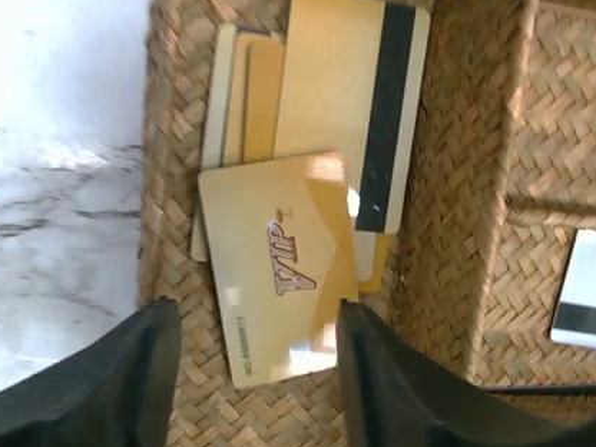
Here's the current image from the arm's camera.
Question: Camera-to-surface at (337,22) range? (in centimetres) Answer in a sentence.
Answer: From the viewpoint of this photo, the surface at (337,22) is 20.5 centimeters away.

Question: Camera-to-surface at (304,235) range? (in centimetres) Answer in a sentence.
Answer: From the viewpoint of this photo, the surface at (304,235) is 21.3 centimeters away.

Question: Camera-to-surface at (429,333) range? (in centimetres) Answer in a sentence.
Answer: From the viewpoint of this photo, the surface at (429,333) is 20.0 centimeters away.

